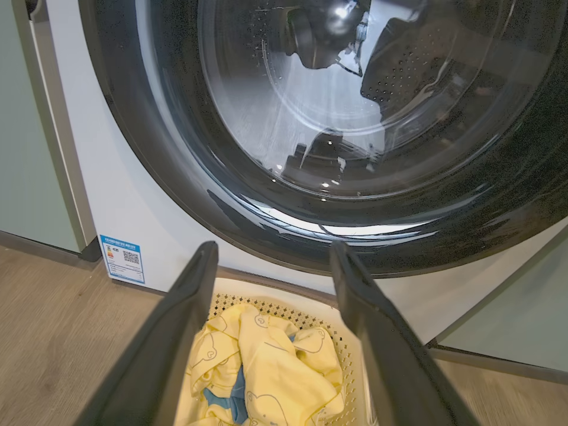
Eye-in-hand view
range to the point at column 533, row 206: 266 millimetres
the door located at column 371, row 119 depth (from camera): 295 millimetres
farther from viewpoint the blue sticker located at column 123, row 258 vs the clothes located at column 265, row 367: The blue sticker
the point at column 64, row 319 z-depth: 479 millimetres
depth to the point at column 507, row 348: 507 millimetres
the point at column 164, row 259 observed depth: 455 millimetres
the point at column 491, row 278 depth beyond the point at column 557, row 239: 55 millimetres
